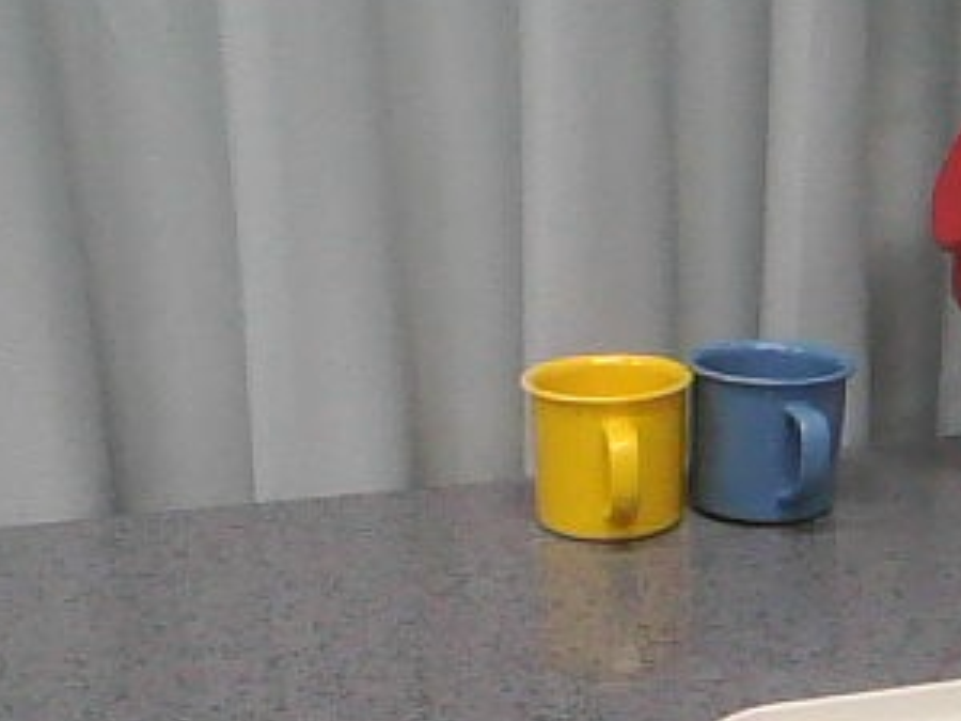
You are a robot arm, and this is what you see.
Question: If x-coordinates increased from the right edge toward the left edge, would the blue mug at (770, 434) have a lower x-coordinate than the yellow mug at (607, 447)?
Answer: yes

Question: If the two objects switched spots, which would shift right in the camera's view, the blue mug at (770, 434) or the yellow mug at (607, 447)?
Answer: the yellow mug

